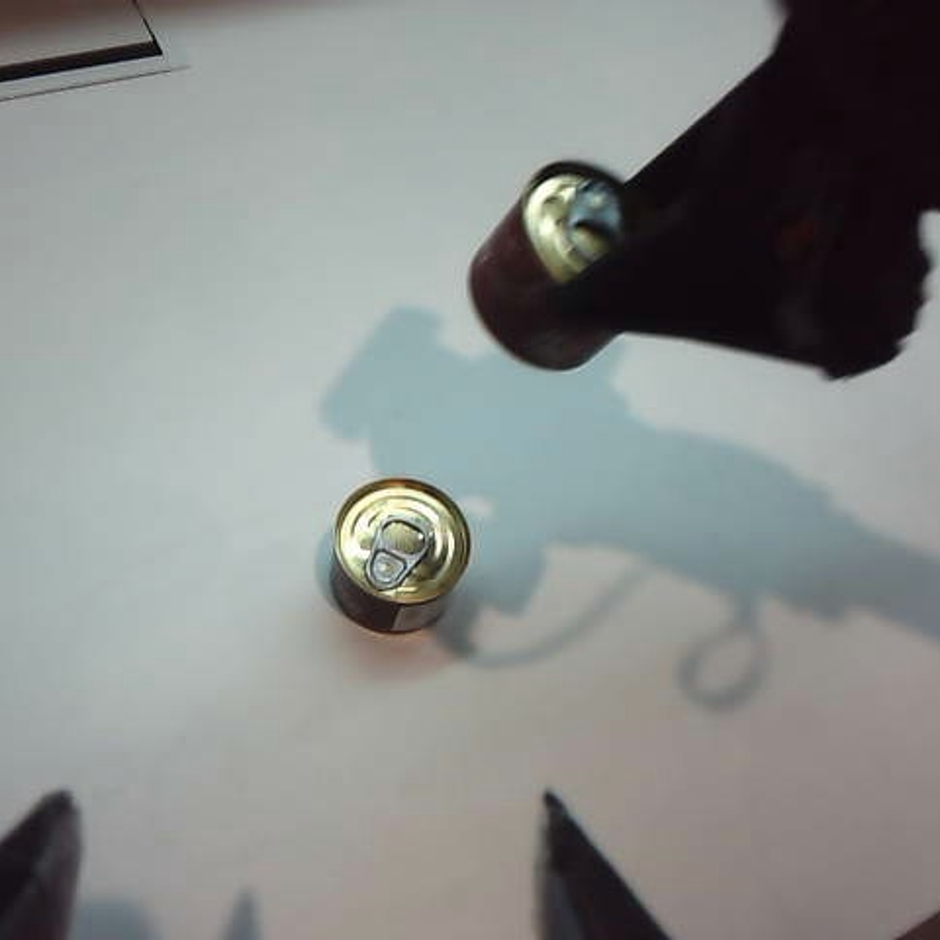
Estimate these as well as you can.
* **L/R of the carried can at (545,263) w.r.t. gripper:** right
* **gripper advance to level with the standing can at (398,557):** 210 millimeters
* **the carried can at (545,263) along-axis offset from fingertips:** 189 millimeters
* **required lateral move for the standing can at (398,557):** right
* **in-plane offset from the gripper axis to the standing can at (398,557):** right by 10 millimeters and down by 109 millimeters
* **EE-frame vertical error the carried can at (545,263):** up by 8 millimeters
